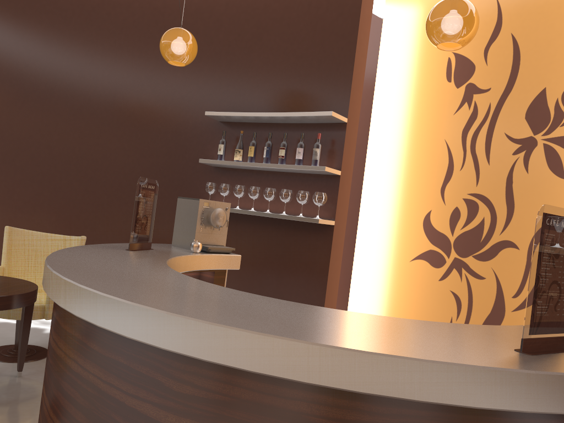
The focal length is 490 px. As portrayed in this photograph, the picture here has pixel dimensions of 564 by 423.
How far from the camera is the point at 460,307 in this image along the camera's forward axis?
4.03 meters

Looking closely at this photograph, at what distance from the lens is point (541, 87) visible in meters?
3.74

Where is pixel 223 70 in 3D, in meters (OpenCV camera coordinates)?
(-0.58, -1.39, 4.79)

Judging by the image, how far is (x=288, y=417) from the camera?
4.00 ft

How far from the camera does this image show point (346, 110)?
4.11 metres

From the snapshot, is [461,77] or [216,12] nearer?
[461,77]

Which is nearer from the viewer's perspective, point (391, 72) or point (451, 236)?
point (451, 236)

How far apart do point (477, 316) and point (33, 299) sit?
10.9 ft

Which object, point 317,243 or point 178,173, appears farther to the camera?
point 178,173

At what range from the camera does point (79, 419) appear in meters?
1.55

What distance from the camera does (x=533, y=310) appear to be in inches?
53.4

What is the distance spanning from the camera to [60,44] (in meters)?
5.25

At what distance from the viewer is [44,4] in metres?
5.28

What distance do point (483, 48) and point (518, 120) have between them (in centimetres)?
72

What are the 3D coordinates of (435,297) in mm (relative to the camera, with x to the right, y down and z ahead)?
(1325, 742, 4203)

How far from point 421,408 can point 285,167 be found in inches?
121

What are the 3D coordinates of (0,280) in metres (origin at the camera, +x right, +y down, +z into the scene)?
(-2.04, 0.50, 3.54)

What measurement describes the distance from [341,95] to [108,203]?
8.74ft

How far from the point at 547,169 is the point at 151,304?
3327 mm

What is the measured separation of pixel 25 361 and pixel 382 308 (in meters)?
3.07

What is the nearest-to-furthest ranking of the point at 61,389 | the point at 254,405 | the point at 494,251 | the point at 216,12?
the point at 254,405, the point at 61,389, the point at 494,251, the point at 216,12

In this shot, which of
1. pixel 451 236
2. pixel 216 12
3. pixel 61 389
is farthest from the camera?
pixel 216 12

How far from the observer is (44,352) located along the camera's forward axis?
13.5ft
